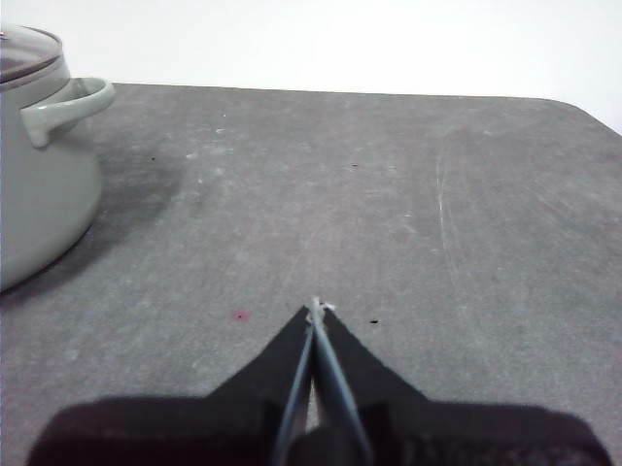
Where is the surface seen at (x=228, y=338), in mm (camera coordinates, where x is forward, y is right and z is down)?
(277, -57, 67)

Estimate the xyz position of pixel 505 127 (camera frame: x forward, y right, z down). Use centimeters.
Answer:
(61.6, 26.2, -14.6)

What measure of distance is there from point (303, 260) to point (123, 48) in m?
0.564

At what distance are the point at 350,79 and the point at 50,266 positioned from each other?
54.2cm

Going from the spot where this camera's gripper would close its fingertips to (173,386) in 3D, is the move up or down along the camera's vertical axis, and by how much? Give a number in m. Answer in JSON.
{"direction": "down", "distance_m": 0.057}

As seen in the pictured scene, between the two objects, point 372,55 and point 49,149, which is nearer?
point 49,149

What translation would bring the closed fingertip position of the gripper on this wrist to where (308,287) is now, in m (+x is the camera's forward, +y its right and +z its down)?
(0.196, -0.008, 0.012)

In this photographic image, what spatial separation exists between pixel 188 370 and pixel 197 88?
0.572 m

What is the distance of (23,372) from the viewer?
24.9 centimetres

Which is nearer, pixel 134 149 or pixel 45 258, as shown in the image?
pixel 45 258

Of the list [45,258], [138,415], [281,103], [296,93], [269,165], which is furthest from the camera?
[296,93]

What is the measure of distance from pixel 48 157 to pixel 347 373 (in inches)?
10.82

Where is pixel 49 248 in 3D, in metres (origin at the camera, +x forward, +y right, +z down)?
(0.298, -0.183, 0.011)

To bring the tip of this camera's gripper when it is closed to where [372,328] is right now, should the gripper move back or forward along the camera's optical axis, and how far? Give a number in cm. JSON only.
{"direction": "forward", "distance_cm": 16.5}

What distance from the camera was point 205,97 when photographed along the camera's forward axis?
684mm

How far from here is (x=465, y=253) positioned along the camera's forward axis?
36.1cm

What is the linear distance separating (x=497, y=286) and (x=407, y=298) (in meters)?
0.071

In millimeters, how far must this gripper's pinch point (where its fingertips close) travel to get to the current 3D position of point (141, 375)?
172

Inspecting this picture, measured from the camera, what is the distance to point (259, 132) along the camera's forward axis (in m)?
0.569

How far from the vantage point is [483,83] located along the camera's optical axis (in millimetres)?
718

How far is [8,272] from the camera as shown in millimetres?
276

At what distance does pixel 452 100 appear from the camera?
71.8cm

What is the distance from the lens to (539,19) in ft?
2.173

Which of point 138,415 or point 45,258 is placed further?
point 45,258

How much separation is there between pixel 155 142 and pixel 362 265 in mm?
325

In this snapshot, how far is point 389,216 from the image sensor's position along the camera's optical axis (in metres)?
0.404

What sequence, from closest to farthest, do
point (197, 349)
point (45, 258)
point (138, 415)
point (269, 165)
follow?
point (138, 415) < point (197, 349) < point (45, 258) < point (269, 165)
